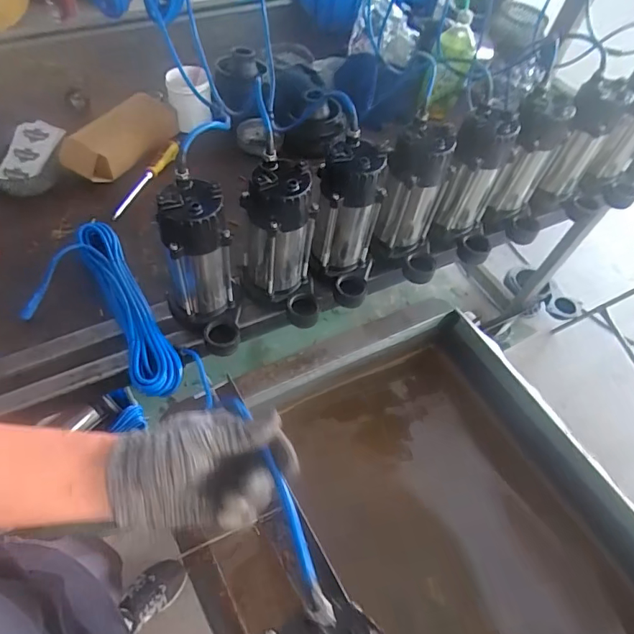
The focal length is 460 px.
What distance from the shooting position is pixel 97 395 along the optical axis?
68.2 cm

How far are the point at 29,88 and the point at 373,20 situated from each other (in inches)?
32.82

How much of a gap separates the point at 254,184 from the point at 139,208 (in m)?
0.36

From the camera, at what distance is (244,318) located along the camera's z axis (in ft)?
2.56

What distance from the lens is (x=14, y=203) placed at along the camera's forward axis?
840 mm

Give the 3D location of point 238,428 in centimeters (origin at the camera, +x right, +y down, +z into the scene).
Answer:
(-6.3, 8.9, 35.5)

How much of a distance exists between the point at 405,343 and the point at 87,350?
1.751 feet

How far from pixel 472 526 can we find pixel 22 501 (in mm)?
732

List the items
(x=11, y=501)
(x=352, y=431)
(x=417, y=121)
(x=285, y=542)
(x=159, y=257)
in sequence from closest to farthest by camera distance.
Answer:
1. (x=11, y=501)
2. (x=285, y=542)
3. (x=417, y=121)
4. (x=159, y=257)
5. (x=352, y=431)

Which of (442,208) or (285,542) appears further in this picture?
(442,208)

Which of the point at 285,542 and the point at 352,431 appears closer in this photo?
the point at 285,542

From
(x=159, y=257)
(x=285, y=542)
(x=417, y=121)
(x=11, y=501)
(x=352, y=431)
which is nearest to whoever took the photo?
(x=11, y=501)

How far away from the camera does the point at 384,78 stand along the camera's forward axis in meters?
1.06

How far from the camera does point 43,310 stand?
71.7 centimetres

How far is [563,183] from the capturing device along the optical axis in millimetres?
990

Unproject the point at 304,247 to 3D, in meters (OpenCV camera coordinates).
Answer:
(-0.023, -0.108, 0.746)

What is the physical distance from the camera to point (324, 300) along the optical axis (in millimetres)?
832

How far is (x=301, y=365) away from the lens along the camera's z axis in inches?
28.75

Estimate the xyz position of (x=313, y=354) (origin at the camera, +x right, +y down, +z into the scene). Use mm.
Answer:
(-9, 63, 744)

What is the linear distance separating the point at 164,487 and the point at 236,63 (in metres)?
0.93

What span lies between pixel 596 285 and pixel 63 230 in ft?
6.99

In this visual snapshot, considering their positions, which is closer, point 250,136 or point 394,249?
point 394,249

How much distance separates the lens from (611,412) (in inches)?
67.12
